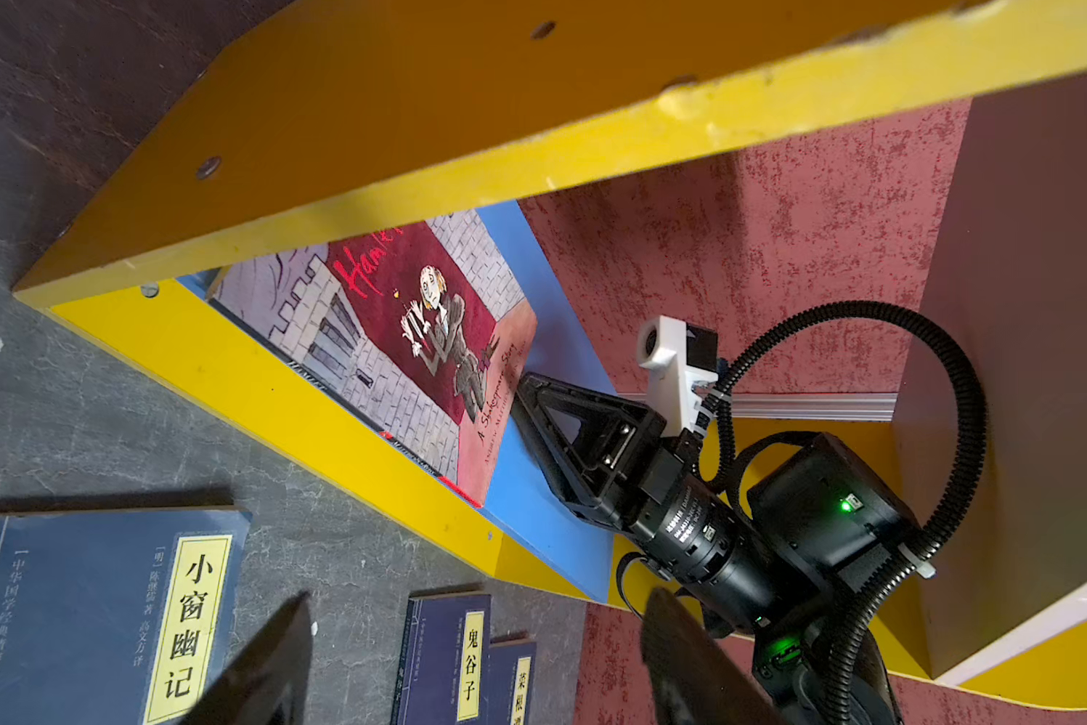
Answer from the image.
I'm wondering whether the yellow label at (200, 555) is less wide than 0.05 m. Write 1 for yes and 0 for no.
1
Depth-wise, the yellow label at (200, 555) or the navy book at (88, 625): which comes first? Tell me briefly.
It's the navy book.
